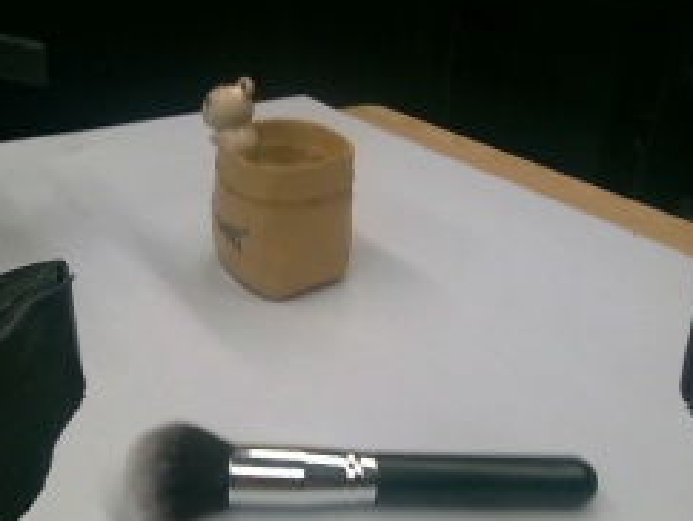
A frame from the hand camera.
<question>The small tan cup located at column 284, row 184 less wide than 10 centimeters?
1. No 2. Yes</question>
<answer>2</answer>
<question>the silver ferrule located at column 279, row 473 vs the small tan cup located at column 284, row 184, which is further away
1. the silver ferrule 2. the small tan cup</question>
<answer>2</answer>
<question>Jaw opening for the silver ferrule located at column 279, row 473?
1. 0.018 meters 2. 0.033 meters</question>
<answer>1</answer>
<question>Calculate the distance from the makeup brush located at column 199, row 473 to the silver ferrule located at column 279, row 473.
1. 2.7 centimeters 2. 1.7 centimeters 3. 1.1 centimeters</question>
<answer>1</answer>
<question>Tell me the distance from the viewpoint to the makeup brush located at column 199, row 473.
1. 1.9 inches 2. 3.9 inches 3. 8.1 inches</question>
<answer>3</answer>
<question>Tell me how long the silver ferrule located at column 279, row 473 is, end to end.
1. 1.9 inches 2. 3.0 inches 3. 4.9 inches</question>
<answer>1</answer>
